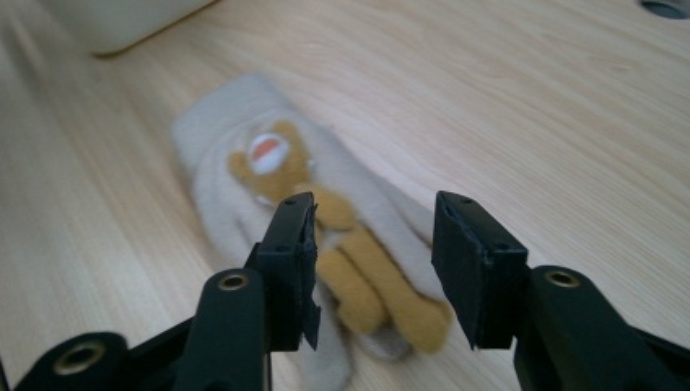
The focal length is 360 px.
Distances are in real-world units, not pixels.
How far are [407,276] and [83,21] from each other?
0.323m

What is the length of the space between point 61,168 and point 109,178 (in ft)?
0.141

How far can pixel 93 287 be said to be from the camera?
0.681 feet

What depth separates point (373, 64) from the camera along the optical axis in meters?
0.280

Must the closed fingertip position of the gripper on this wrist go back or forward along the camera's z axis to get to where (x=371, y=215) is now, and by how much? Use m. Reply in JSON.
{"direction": "forward", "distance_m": 0.063}

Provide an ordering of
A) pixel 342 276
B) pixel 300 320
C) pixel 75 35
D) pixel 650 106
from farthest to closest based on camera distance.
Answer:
pixel 75 35, pixel 650 106, pixel 342 276, pixel 300 320

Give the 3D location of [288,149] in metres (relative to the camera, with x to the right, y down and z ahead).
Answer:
(-0.028, -0.023, 0.176)

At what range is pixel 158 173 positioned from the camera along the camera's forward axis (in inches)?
9.64

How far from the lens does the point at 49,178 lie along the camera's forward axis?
0.252 m

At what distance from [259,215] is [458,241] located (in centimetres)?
11.3

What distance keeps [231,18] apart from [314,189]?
23.7 cm

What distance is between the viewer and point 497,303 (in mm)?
72

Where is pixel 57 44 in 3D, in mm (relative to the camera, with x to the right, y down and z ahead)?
(-268, -141, 329)

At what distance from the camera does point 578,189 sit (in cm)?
21.3

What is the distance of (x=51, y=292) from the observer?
20.8cm

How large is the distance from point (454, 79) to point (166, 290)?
242 mm

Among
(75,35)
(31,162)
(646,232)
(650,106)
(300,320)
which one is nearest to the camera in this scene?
(300,320)

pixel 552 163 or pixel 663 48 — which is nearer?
pixel 552 163

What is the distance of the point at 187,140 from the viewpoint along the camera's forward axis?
0.702 ft

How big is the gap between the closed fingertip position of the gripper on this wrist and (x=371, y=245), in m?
0.059

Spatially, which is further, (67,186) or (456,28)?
(456,28)

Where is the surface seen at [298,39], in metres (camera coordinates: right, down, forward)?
(-0.039, -0.133, 0.303)

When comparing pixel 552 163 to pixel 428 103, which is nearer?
pixel 552 163

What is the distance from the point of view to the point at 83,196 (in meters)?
0.241

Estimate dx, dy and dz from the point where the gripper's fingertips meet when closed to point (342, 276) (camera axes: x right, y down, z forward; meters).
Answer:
(-0.010, 0.031, 0.052)

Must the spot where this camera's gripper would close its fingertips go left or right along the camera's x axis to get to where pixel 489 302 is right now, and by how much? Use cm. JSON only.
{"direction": "right", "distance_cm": 2.1}

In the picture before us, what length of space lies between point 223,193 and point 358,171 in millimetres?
71
